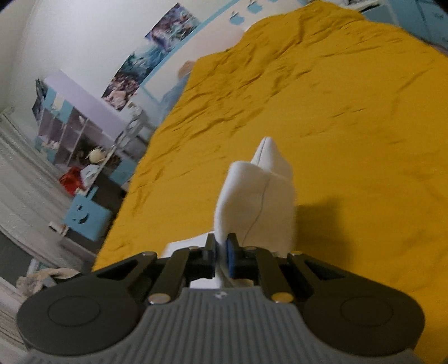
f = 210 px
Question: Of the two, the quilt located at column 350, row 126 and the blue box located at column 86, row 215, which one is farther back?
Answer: blue box

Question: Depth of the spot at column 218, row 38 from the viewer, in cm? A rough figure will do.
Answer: 127

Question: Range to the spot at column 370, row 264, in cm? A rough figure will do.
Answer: 19

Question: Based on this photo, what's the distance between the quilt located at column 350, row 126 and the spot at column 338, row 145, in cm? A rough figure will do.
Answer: 5

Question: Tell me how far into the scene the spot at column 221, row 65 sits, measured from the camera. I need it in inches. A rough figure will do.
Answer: 41

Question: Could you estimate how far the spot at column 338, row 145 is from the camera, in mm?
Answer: 323

